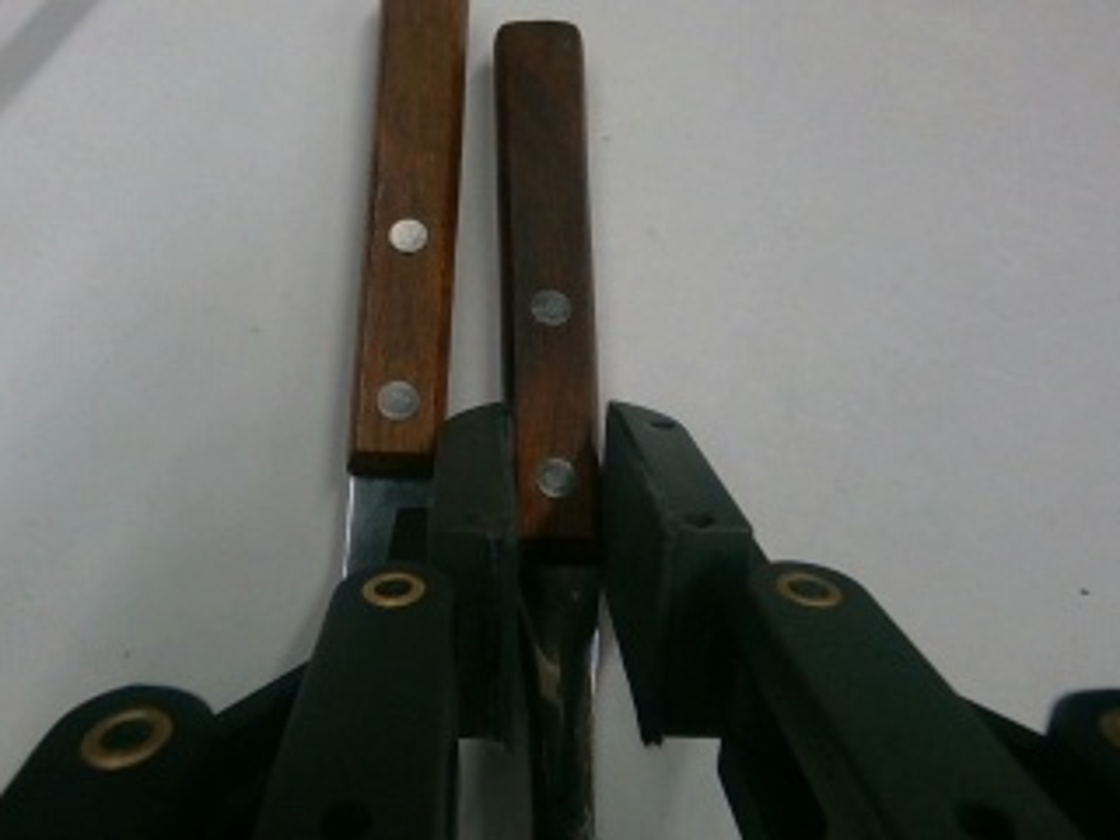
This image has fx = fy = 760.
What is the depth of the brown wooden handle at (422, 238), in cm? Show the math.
Actual span ≈ 1.3 cm
Endpoints: (369, 234), (452, 241)
Span in the image = √((452 - 369)² + (241 - 234)²) = 83 px
Distance = focal length · actual span / span in the image = 760 · 1.3 / 83 = 11.9 cm
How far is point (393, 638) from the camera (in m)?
0.06
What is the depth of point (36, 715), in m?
0.10
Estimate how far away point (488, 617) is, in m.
0.07
